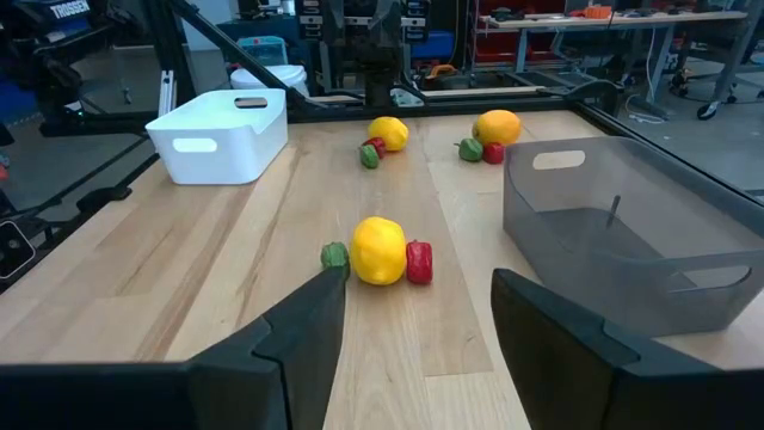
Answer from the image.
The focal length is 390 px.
How should I move, left or right, to get my gripper in line with the yellow lemon-like fruit near (377, 244)?
left
In gripper-forward terms, how far away is the yellow lemon-like fruit near (377, 244) from the tips? No need to be exact.
8 inches
How far is the tiny red pepper near (418, 249) from where the fingertips are? No need to be exact.
9 inches
